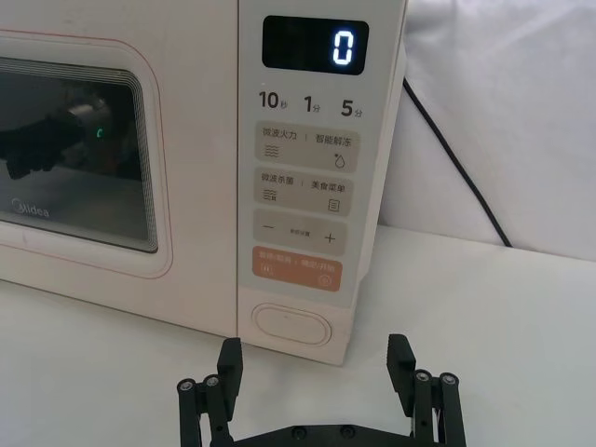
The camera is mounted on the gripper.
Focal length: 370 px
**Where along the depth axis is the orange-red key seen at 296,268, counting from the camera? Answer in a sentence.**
The distance between the lens and the orange-red key seen at 296,268 is 23 centimeters.

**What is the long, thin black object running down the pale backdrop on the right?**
A cord

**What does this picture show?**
A pale microwave with a control panel stands on a white surface, with a black gripper in the foreground.

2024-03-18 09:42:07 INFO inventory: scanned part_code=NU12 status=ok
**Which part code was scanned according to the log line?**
The scanned part code was NU12.

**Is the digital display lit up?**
Yes, the digital display is lit up.

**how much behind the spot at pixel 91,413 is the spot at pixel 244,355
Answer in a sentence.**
With the spot at pixel 91,413 set to zero depth, the spot at pixel 244,355 sits at 5 centimeters.

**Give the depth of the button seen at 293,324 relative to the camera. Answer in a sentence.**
In this image, the depth of the button seen at 293,324 is roughly 25 centimeters.

